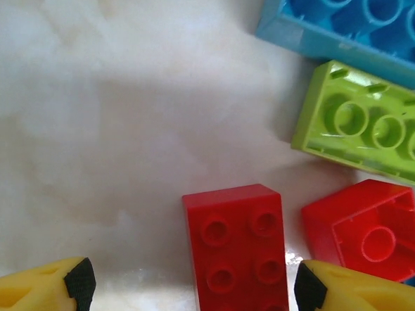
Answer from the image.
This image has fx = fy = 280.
Question: How far forward along the tool axis does the overturned red lego at pixel (365, 228) sit relative to the gripper's fingertips (cm)? Leave out the unit.
Answer: 0.7

Question: The overturned red lego at pixel (365, 228) sits on which side of the fingers, left or right?
Answer: right

